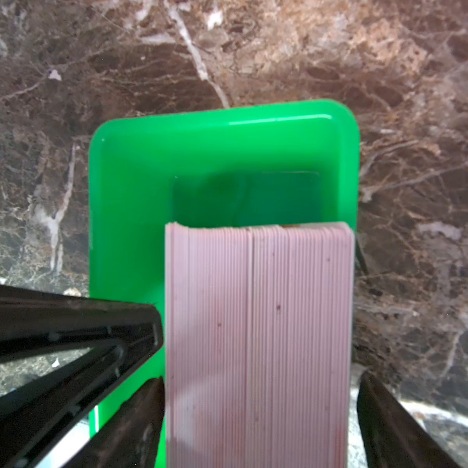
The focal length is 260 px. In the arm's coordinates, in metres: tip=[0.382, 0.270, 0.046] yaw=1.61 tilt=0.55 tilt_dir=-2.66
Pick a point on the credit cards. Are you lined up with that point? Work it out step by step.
Credit cards: pixel (258, 344)
Going straight down, the gripper lands at: (259, 390)
Gap right in the picture ~ 0.004 m
Gap up in the picture ~ 0.023 m
Picture right, in the arm's axes = (cos(yaw), sin(yaw)) = (cos(1.61), sin(1.61)) = (-0.039, 0.999)
Picture up, in the arm's axes = (-sin(yaw), cos(yaw)) = (-0.999, -0.039)
Move = gap right * picture right + gap up * picture up = 0.004 * (-0.039, 0.999) + 0.023 * (-0.999, -0.039) = (-0.023, 0.003) m
New position = tip + move = (0.382, 0.270) + (-0.023, 0.003) = (0.359, 0.273) m
Length of the move = sqrt((-0.023)**2 + 0.003**2) = 0.023 m
Lined up (within 0.02 m)? 0.023 >= 0.02, so no
